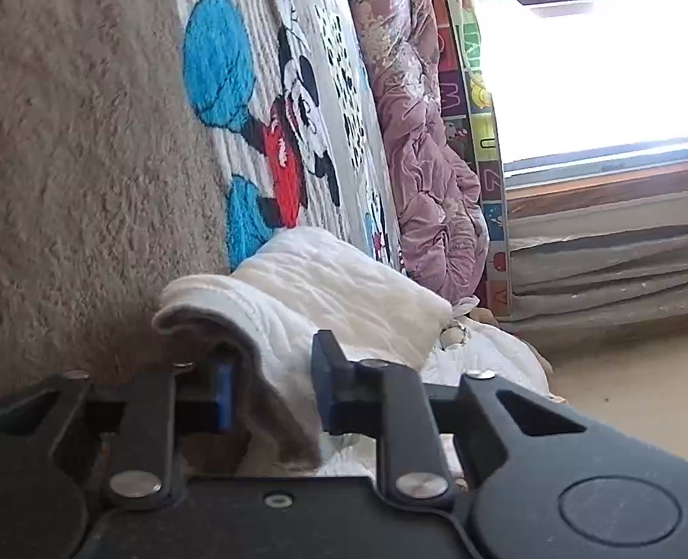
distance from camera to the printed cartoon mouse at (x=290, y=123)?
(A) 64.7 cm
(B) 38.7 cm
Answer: (B)
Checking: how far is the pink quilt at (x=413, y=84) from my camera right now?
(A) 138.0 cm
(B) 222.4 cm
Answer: (A)
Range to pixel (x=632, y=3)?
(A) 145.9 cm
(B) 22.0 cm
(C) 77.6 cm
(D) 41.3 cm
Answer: (A)
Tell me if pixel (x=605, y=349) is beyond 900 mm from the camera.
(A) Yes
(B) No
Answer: (A)
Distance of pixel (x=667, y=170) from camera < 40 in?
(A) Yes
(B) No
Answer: (B)
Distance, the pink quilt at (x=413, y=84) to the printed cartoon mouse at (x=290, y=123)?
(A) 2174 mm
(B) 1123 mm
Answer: (B)
